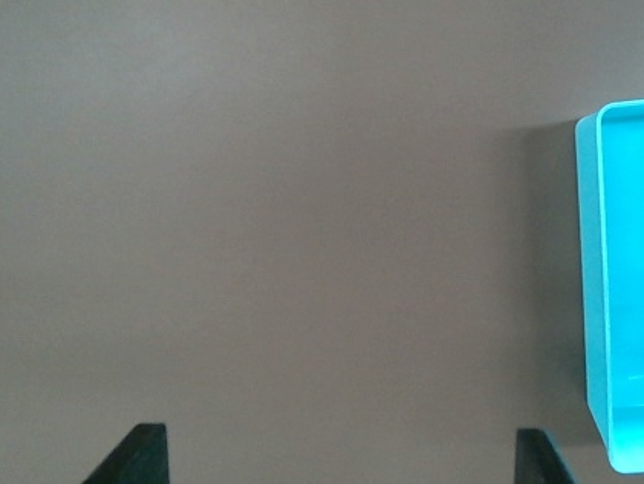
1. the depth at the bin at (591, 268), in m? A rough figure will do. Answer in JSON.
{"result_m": 0.51}
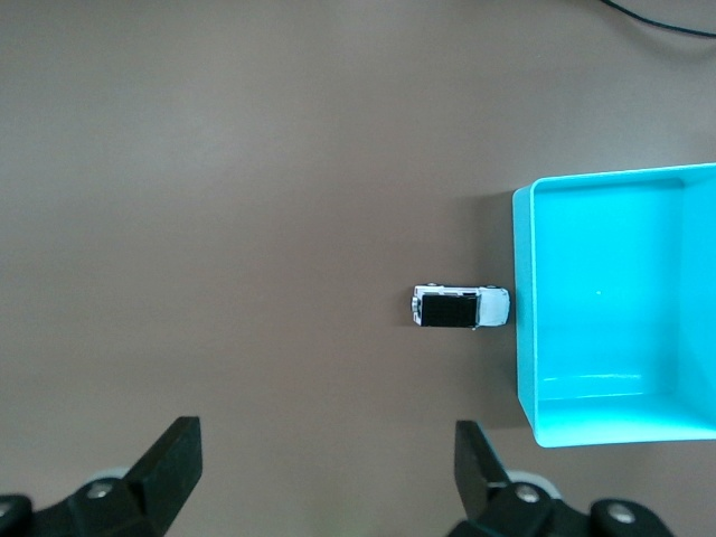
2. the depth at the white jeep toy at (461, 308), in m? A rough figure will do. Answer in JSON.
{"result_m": 0.55}
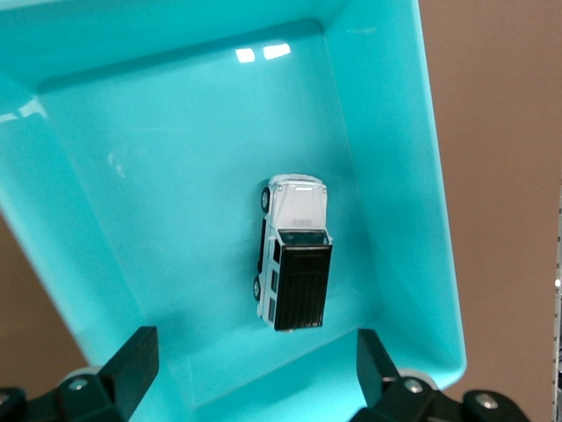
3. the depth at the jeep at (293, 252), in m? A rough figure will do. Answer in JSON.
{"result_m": 0.26}
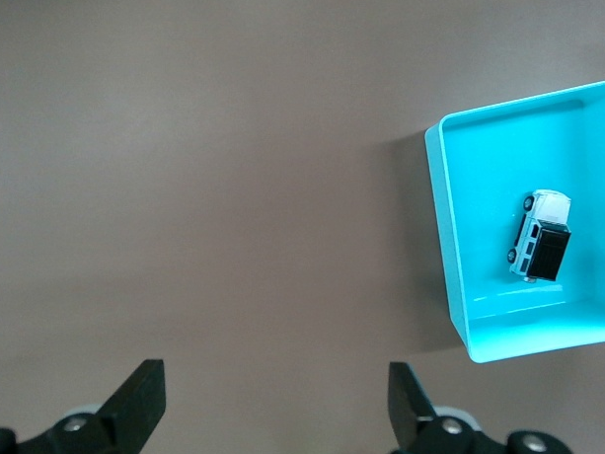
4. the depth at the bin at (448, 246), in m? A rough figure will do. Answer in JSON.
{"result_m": 0.50}
